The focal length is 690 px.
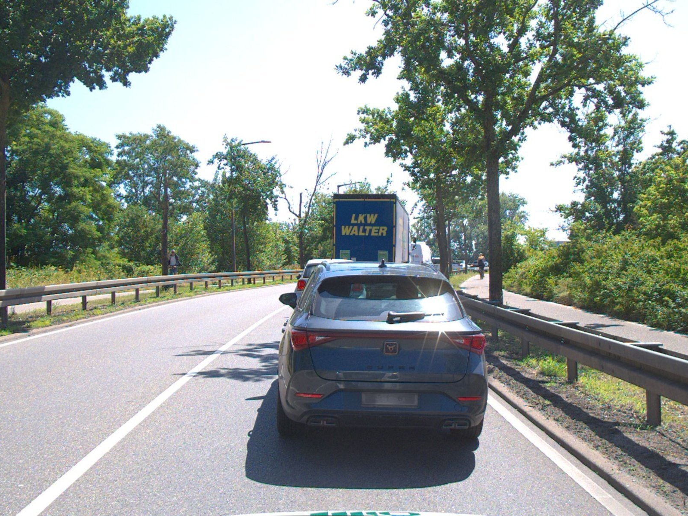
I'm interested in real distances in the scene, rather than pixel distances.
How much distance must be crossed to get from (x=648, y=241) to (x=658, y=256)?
1.52m

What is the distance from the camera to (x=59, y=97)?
53.5 ft

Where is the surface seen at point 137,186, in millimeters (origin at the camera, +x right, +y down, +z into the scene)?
(-18600, -6128, 62071)

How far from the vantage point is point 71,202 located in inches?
1632

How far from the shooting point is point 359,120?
29517 millimetres

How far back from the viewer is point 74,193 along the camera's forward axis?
1596 inches

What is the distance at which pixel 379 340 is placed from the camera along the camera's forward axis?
489 cm

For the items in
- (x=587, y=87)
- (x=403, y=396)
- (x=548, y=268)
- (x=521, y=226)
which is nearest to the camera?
(x=403, y=396)

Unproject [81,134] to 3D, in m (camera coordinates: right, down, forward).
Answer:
(-17.06, -7.62, 44.62)

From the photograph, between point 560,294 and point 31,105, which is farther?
point 560,294

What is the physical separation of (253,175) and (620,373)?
110 feet

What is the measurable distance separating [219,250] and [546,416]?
1958 inches

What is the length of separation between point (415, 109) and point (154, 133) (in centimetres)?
4491

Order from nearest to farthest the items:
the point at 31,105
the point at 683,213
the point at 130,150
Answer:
the point at 31,105, the point at 683,213, the point at 130,150

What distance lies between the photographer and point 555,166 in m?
24.6

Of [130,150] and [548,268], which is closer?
[548,268]

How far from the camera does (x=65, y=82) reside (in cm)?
1530

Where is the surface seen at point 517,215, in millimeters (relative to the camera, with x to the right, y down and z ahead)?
(8671, -2018, 34865)

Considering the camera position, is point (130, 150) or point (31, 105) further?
point (130, 150)

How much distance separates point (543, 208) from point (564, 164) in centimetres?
240

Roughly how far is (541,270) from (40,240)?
92.1 feet

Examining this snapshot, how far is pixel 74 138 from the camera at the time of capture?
43423mm

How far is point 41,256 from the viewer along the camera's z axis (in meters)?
39.0
